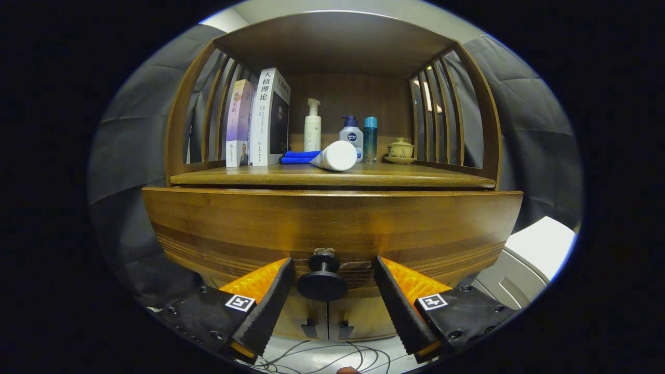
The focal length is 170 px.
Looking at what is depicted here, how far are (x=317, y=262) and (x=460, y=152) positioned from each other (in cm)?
34.2

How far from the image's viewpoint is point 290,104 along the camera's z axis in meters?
0.459

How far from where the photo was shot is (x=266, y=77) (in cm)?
26.0

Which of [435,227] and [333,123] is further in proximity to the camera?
[333,123]

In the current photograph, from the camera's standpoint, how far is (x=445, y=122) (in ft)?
0.981

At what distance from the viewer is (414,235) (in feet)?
0.471

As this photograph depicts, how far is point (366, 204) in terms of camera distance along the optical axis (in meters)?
0.137

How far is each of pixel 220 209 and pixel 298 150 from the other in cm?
39.1

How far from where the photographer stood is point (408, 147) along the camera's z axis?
401mm

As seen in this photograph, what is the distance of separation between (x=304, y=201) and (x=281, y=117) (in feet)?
1.145

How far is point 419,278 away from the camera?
0.097 m

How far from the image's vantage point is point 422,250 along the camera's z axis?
148mm

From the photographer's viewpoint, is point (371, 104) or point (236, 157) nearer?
point (236, 157)

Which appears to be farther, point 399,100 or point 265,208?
point 399,100

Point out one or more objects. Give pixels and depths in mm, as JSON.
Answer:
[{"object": "slim teal bottle", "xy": [370, 137], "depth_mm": 402}, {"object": "saucer", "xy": [400, 160], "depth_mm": 410}, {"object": "white tube", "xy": [335, 156], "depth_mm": 183}, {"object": "wooden drawer", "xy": [332, 224], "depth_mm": 140}, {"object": "table", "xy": [332, 176], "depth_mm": 163}, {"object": "folded blue cloth", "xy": [300, 155], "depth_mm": 346}]

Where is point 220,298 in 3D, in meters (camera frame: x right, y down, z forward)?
(-0.064, 0.066, 0.059)

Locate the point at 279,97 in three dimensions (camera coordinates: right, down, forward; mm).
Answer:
(-135, -263, 329)

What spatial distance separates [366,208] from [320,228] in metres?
0.043
